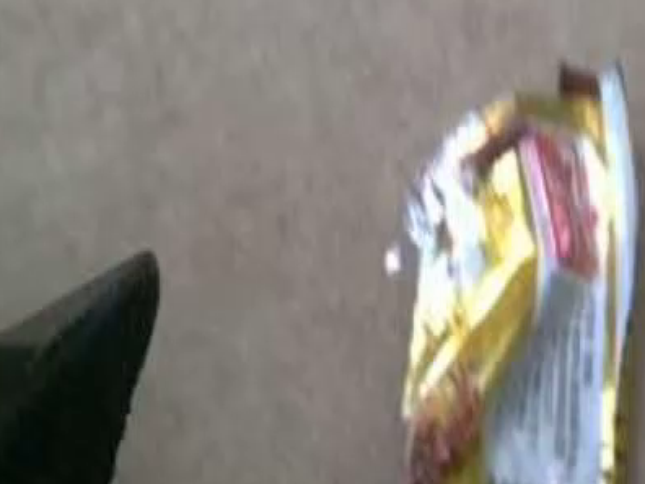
Operator: How far is the wrapper at (517, 419) from me, looking through this camera?
(A) 195mm (B) 49mm (C) 25mm (D) 98mm
Robot: A
Operator: Determine whether the point at (416, 215) is positioned farther from the camera than the point at (202, 184).
(A) No (B) Yes
Robot: A
Operator: The wrapper at (517, 419) and the point at (585, 224): distance?
(A) 12mm (B) 23mm (C) 43mm
Robot: C
Operator: I want to know how far the point at (551, 395) is from the camera.
(A) 873mm (B) 195mm (C) 321mm (D) 529mm
Robot: B
